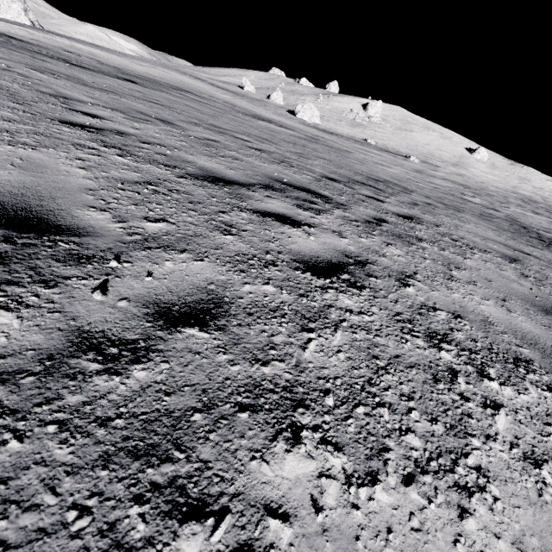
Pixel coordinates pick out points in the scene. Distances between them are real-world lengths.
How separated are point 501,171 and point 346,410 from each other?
7630 centimetres

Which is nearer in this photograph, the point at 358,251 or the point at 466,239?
the point at 358,251

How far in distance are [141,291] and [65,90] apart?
7.02 m

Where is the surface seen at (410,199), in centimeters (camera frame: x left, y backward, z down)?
(-413, -845, -234)

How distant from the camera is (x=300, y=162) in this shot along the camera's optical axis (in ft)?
25.2

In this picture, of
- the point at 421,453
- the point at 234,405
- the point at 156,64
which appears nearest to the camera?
the point at 234,405

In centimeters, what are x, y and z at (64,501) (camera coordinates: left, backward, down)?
(56, -73, 59)

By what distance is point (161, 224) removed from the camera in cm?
219

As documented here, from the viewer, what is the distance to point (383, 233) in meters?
4.05

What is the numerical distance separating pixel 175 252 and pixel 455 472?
1.91m

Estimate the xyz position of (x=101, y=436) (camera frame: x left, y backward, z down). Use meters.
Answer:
(0.55, -0.87, 0.51)

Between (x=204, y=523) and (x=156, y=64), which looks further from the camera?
(x=156, y=64)

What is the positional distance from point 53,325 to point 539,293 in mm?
5441

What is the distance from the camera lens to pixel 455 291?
2967 mm

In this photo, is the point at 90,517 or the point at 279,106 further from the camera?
the point at 279,106

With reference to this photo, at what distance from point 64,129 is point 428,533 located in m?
4.94

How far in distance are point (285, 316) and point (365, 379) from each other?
56 centimetres

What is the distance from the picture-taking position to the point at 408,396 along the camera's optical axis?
4.71ft

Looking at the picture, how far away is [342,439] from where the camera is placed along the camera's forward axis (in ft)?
3.67

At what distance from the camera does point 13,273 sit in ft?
4.32

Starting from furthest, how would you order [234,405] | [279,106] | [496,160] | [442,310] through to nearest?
[496,160] → [279,106] → [442,310] → [234,405]

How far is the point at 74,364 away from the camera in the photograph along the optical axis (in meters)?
1.04

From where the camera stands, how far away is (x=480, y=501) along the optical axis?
1077 mm
